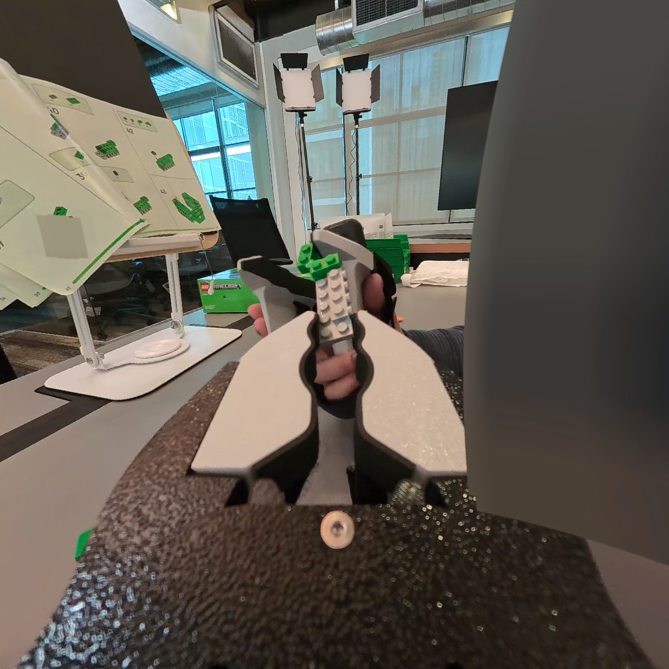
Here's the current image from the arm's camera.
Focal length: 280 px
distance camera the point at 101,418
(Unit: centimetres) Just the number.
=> 29.0
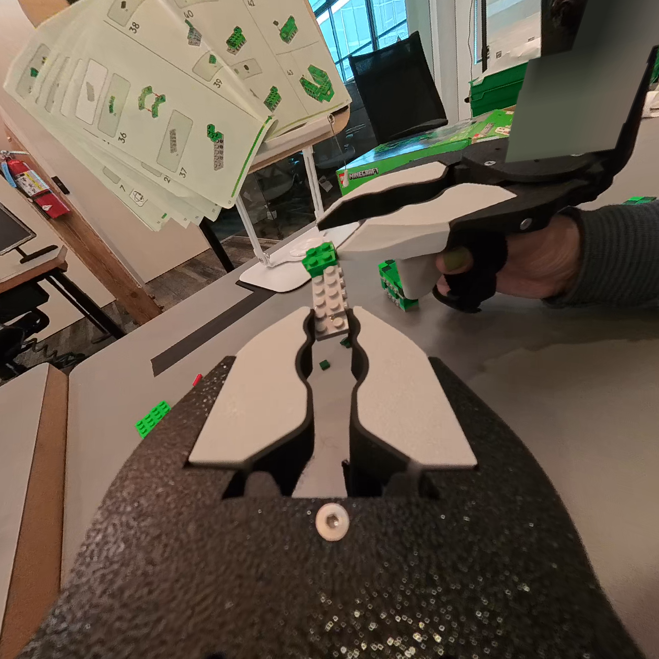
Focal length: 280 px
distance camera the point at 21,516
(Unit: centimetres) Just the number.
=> 18.7
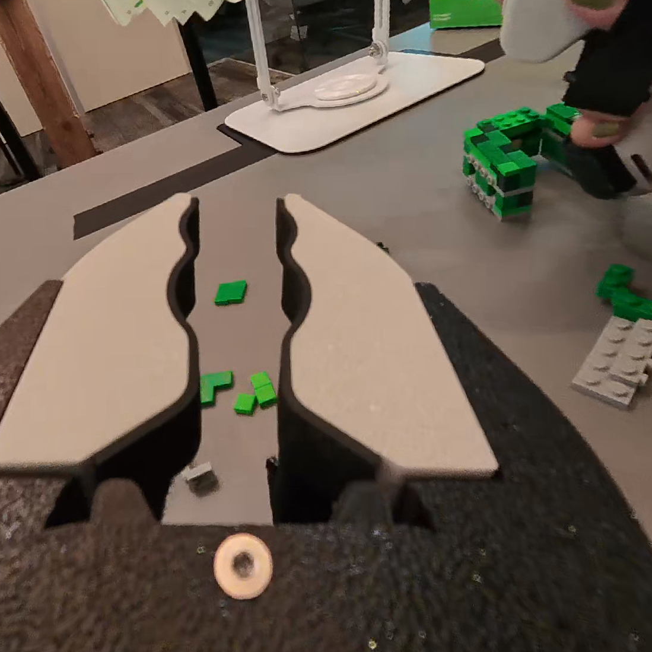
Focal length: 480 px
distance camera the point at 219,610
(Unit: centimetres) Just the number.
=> 5.2
